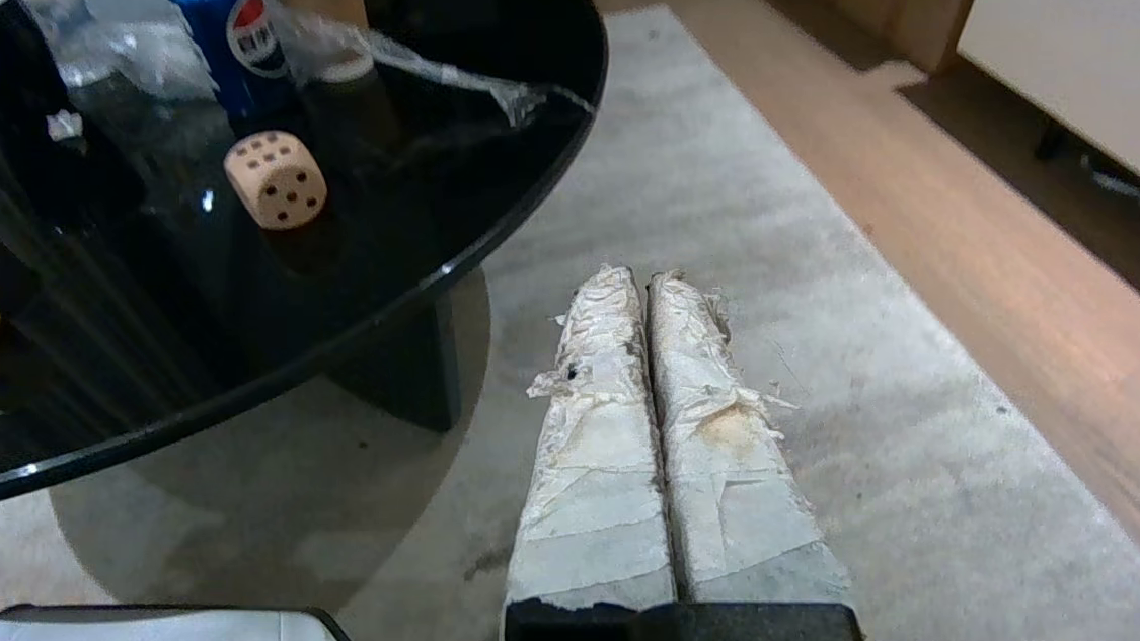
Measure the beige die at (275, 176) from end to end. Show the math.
Actual size ≈ 6.9 cm
Edge pixels: (250, 135), (304, 224)
Size in pixels = √((304 − 250)² + (224 − 135)²) = 104 px
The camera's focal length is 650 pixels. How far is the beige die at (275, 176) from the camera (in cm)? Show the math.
Distance = focal length × actual size ÷ size in pixels = 650 × 6.9 ÷ 104 = 43.1 cm
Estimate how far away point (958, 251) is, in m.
1.04
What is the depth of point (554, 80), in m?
0.58
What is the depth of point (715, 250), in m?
1.06
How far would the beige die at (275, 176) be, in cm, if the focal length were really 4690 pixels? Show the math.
Distance = focal length × actual size ÷ size in pixels = 4690 × 6.9 ÷ 104 = 311.2 cm
